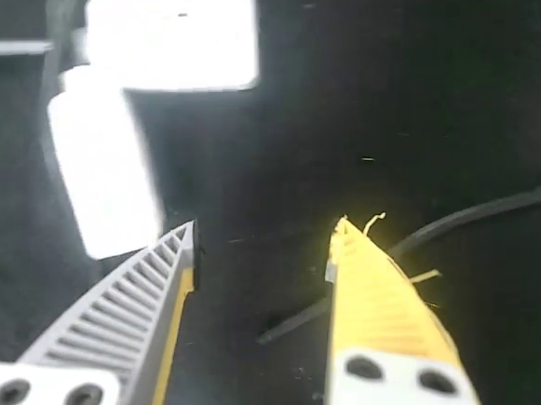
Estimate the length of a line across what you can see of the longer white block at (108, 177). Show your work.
Physical size: about 5.6 cm
Opposite edges: (76, 71), (130, 251)
Apparent size = sqrt((130 - 76)^2 + (251 - 71)^2) = 188 px
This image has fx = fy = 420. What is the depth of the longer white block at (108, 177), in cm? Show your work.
Distance from the camera = focal length * physical size / apparent size = 420 * 5.6 / 188 = 12.5 cm
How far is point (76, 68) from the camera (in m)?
0.129
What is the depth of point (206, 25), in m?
0.125
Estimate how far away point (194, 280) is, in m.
0.117
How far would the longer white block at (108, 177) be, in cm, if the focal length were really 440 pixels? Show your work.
Distance from the camera = focal length * physical size / apparent size = 440 * 5.6 / 188 = 13.1 cm
